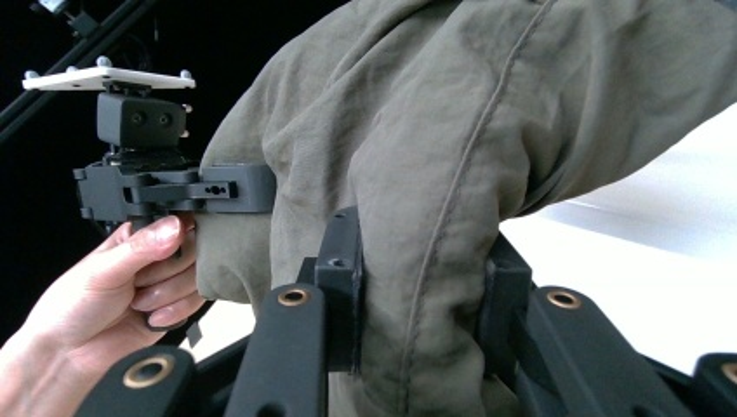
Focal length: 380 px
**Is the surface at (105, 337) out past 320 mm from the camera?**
No

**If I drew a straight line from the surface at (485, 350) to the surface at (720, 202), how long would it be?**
My estimate is 269 mm.

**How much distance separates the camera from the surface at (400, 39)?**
105 mm.

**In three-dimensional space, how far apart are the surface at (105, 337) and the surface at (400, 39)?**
Looks like 248 mm.

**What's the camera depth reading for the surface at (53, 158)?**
I'd estimate 865 mm.

